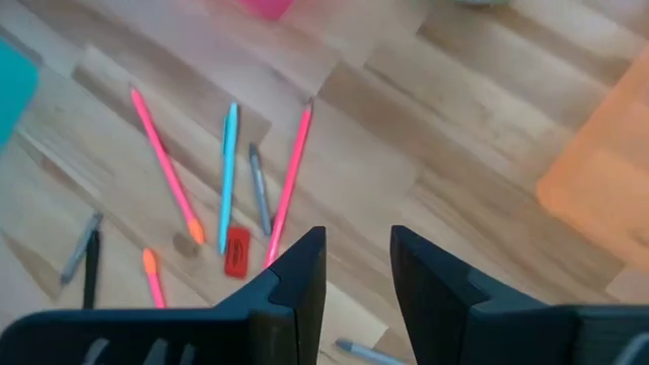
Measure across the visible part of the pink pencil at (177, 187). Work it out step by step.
Actual size ≈ 18.0 cm
Endpoints: (134, 87), (201, 243)
Apparent size = √((201 - 134)² + (243 - 87)²) = 170 px
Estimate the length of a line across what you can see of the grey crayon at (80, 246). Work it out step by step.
Actual size ≈ 9.2 cm
Endpoints: (62, 284), (98, 212)
Apparent size = √((98 - 62)² + (284 - 212)²) = 80 px
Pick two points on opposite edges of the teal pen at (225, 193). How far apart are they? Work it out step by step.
Actual size ≈ 14.7 cm
Endpoints: (221, 254), (232, 103)
Apparent size = √((232 - 221)² + (254 - 103)²) = 151 px
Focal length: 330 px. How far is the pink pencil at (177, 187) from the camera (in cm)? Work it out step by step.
Distance from the camera = focal length × actual size / apparent size = 330 × 18.0 / 170 = 34.9 cm
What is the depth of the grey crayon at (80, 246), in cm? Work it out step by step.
Distance from the camera = focal length × actual size / apparent size = 330 × 9.2 / 80 = 37.9 cm
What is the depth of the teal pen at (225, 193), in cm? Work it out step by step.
Distance from the camera = focal length × actual size / apparent size = 330 × 14.7 / 151 = 32.1 cm
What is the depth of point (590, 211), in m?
0.26
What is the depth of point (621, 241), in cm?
25.7
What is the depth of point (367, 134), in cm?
29.7
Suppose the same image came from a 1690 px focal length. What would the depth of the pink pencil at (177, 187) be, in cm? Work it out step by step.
Distance from the camera = focal length × actual size / apparent size = 1690 × 18.0 / 170 = 178.9 cm
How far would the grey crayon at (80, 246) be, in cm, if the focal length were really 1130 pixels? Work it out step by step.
Distance from the camera = focal length × actual size / apparent size = 1130 × 9.2 / 80 = 129.9 cm
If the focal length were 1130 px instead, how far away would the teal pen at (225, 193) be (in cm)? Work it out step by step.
Distance from the camera = focal length × actual size / apparent size = 1130 × 14.7 / 151 = 110.0 cm
